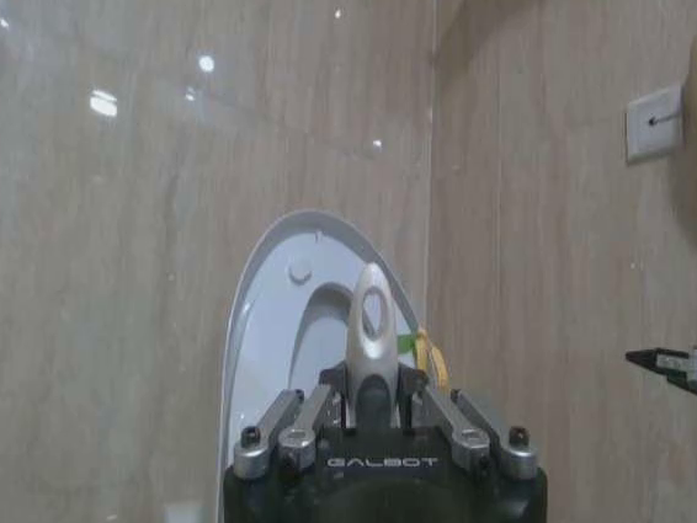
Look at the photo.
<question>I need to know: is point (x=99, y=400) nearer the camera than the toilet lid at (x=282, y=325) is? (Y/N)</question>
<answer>N</answer>
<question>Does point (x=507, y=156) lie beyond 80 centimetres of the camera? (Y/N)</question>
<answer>Y</answer>
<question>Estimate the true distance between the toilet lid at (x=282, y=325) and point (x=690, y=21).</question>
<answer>84.9 centimetres</answer>
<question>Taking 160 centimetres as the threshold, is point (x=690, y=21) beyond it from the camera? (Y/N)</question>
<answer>N</answer>
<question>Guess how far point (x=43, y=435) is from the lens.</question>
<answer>66.0 centimetres</answer>
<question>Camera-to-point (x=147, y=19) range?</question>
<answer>81.4 centimetres</answer>
